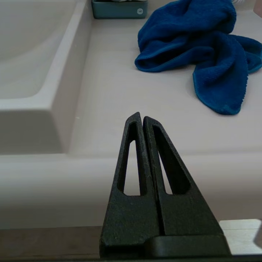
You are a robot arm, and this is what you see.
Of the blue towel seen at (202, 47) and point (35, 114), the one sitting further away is the blue towel seen at (202, 47).
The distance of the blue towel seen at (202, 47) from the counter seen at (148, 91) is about eleven centimetres.
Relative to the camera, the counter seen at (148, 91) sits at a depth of thirty-one centimetres.
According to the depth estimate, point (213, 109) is twenty-eight centimetres from the camera.
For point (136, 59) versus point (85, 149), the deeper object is point (136, 59).
